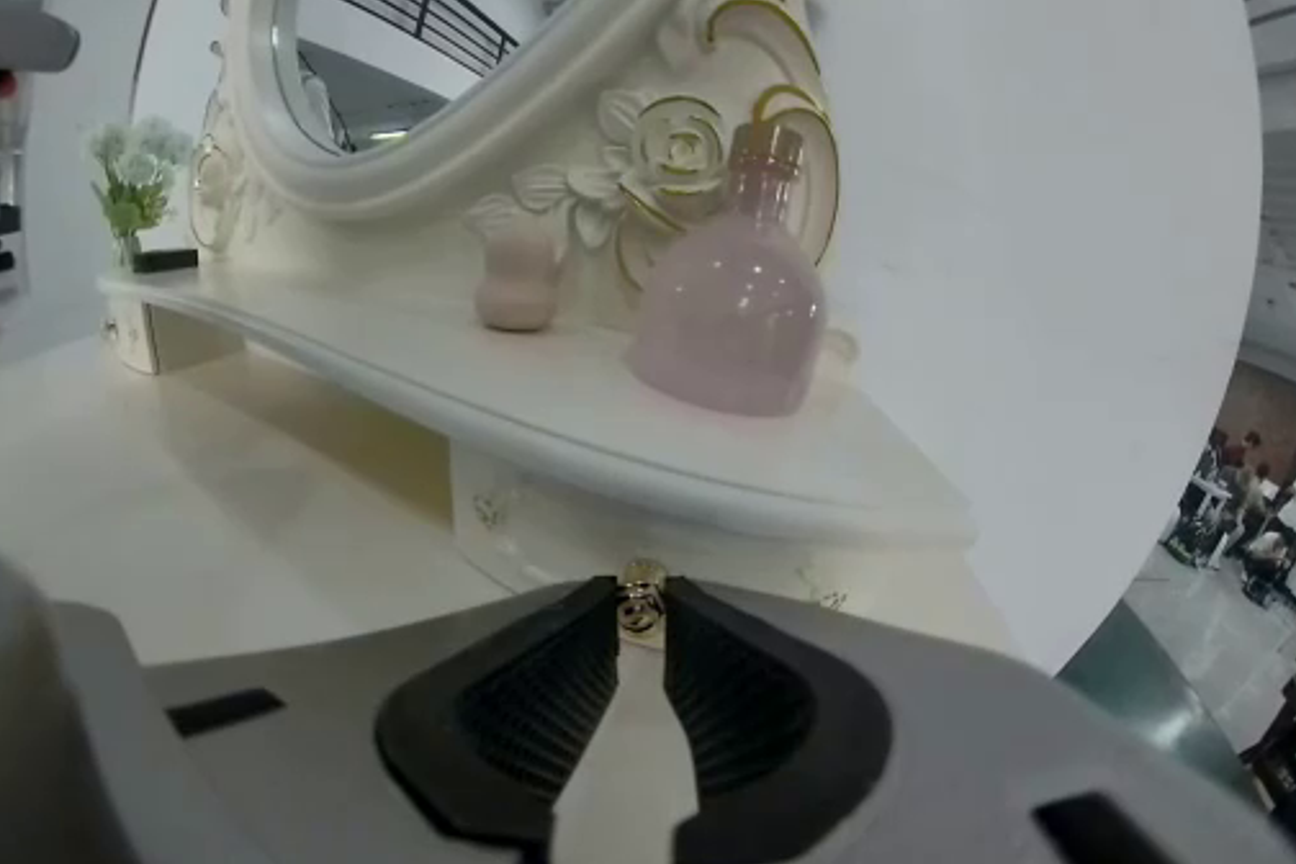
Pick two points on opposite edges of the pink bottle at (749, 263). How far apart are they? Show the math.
Actual size: about 5.9 cm
Edge pixels: (675, 243), (819, 282)
Size in pixels = sqrt((819 - 675)^2 + (282 - 243)^2) = 149 px
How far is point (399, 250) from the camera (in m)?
0.25
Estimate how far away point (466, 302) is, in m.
0.24
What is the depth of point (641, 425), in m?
0.12
